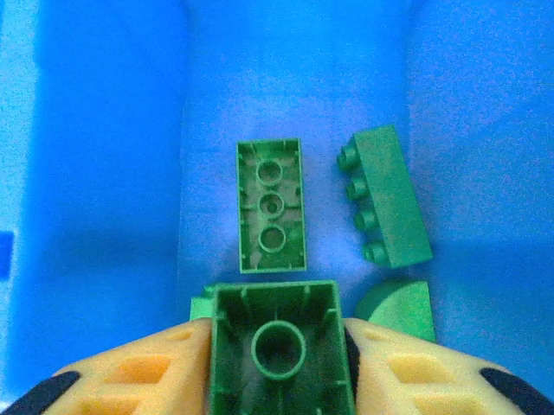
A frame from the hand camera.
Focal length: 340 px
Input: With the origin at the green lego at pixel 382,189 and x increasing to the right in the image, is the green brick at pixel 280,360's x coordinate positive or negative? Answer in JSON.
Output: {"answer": "negative"}
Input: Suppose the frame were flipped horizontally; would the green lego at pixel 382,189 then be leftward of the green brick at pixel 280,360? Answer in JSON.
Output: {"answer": "yes"}
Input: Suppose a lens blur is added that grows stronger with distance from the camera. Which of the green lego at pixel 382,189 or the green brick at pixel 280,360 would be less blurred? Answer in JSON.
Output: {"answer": "the green brick"}
